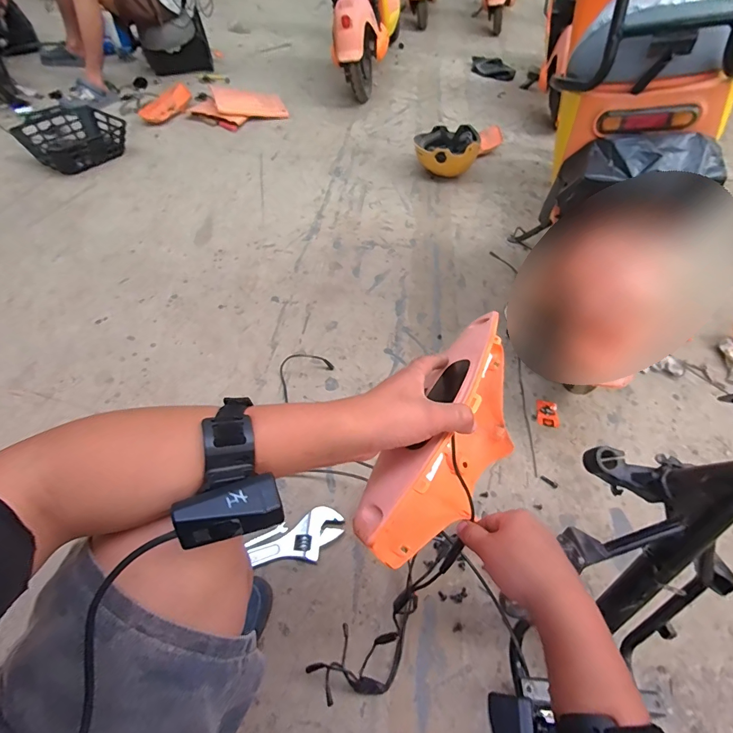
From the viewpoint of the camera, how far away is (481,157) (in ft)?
5.728

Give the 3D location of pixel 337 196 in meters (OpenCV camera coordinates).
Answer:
(-0.111, -0.656, 1.491)

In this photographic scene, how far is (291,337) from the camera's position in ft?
3.406

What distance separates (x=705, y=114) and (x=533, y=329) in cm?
45.2

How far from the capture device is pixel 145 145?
155.8cm

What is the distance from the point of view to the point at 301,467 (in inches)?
12.69

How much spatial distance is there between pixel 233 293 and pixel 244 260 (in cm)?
14.7

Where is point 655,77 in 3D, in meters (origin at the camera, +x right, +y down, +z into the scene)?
(0.479, -0.478, 0.641)

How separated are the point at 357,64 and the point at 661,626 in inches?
88.49

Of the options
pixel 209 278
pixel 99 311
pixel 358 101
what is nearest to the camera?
pixel 99 311

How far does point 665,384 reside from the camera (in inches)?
41.13

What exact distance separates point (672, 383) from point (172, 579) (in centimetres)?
124.3

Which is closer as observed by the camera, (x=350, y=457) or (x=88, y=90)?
(x=350, y=457)

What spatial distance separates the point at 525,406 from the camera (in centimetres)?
97.5

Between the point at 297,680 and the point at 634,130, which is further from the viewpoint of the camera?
the point at 634,130

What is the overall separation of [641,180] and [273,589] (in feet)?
3.280

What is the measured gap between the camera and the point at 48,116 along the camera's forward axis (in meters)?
1.417

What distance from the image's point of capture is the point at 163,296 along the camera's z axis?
1090 mm

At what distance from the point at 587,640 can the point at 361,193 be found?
1526 mm

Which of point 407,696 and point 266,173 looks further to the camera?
point 266,173

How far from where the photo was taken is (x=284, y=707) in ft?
1.945

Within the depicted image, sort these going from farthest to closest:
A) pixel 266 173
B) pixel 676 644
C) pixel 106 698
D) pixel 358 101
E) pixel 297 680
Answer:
pixel 358 101 → pixel 266 173 → pixel 676 644 → pixel 297 680 → pixel 106 698

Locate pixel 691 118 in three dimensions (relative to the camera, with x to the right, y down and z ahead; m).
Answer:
(0.553, -0.421, 0.658)
